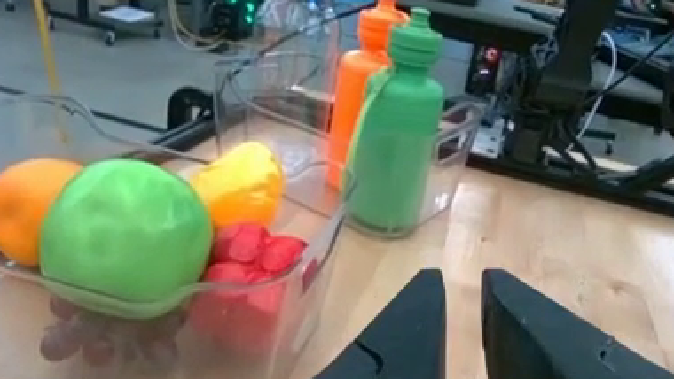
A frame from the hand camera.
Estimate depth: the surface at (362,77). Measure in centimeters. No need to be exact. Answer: About 54 centimeters
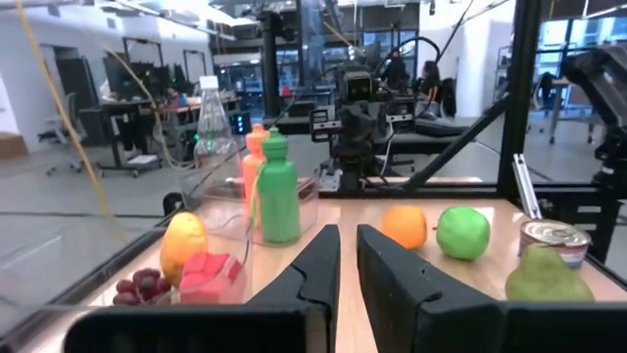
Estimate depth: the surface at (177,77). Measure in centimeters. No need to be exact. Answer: About 485 centimeters
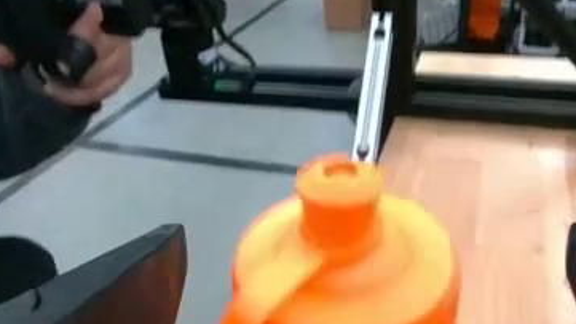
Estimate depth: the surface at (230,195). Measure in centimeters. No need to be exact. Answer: About 185 centimeters
